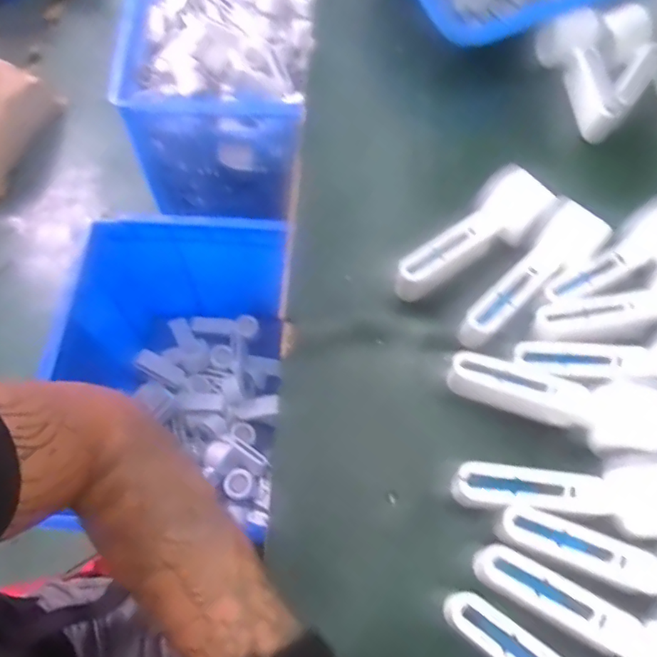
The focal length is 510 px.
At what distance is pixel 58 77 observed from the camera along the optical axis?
1.364 m

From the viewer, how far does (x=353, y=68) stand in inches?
20.63

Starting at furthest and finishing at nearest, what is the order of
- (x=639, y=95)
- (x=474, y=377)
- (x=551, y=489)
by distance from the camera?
(x=639, y=95), (x=474, y=377), (x=551, y=489)

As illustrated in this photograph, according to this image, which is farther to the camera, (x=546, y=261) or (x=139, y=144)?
(x=139, y=144)

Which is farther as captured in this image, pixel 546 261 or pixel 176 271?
pixel 176 271

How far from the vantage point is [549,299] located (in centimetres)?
41.6

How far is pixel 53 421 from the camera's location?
0.965ft

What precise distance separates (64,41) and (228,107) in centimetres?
79.5

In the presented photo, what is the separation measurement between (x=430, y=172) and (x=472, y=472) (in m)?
0.328

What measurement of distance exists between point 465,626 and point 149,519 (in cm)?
20.8

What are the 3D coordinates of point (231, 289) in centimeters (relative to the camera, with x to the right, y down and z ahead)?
(-20.2, -8.1, 106.4)

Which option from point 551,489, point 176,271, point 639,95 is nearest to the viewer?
point 551,489

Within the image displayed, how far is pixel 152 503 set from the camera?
0.313m

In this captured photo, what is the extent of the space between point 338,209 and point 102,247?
1.883 ft

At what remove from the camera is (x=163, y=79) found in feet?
3.370

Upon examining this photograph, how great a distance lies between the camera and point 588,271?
0.429m

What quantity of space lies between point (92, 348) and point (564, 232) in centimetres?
93.9

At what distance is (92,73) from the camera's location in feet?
4.625

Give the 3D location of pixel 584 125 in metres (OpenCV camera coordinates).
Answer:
(0.266, -0.212, 0.533)

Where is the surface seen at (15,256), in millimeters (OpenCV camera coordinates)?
(-725, -167, 1187)

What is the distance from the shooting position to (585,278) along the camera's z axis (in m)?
0.427

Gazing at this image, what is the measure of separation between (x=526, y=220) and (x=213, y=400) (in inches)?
29.09

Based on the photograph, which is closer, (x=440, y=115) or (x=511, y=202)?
(x=511, y=202)
